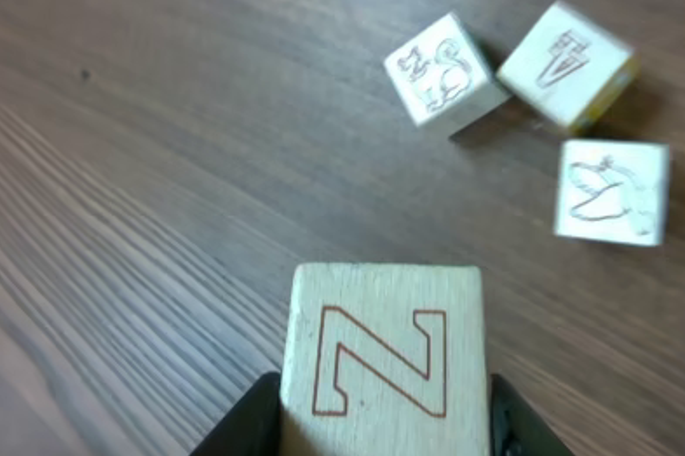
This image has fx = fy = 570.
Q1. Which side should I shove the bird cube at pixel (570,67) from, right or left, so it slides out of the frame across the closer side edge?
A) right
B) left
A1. B

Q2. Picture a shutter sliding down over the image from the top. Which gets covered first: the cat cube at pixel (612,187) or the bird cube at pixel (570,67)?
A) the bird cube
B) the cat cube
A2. A

